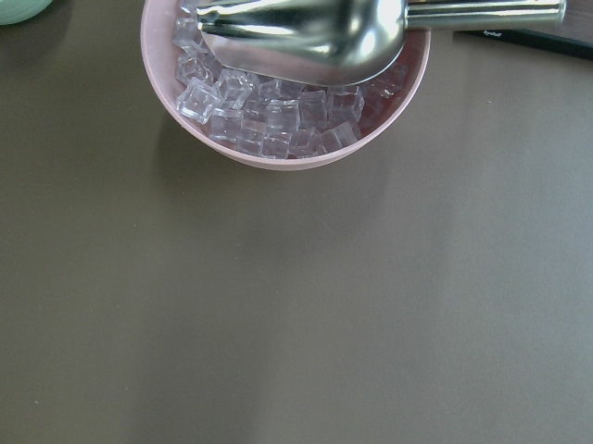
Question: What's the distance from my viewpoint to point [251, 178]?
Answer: ~14.7 inches

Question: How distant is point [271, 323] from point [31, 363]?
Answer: ~7.6 inches

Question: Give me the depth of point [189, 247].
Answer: ~14.2 inches

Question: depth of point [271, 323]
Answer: ~13.8 inches

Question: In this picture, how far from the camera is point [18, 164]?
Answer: ~14.7 inches

